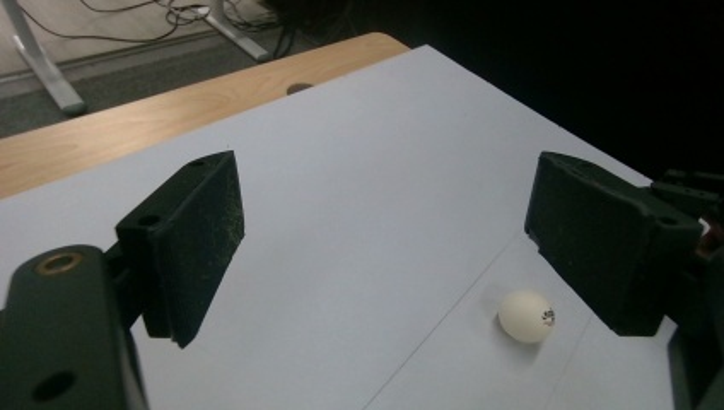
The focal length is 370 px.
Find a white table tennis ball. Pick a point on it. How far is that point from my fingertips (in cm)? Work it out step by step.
Where the fingertips would meet: pixel (378, 189), depth: about 10.8 cm
White table tennis ball: pixel (526, 316), depth: about 27.4 cm
Ahead = object depth - fingertip depth = 27.4 - 10.8 = 16.6 cm
Right of the fingertips: about 11.8 cm
Down from the fingertips: about 8.7 cm
Distance = sqrt(ahead^2 + right^2 + down^2) = sqrt(16.6^2 + 11.8^2 + 8.7^2) = 22.1 cm
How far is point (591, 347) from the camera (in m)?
0.306
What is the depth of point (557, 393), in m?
0.274
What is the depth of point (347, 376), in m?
0.252
